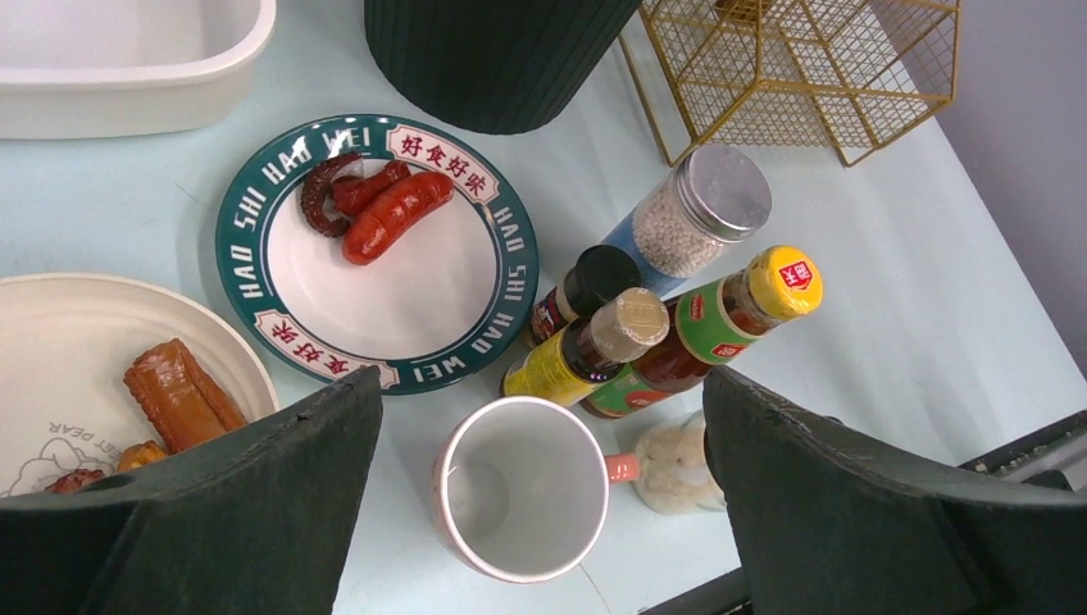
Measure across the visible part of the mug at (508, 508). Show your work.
Actual span ~ 8.2 cm
Opposite edges: (470, 567), (572, 414)
Span in the image = sqrt((572 - 470)**2 + (567 - 414)**2) = 184 px
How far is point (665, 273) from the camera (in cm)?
34.1
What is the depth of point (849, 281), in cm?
54.5
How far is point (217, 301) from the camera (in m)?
0.324
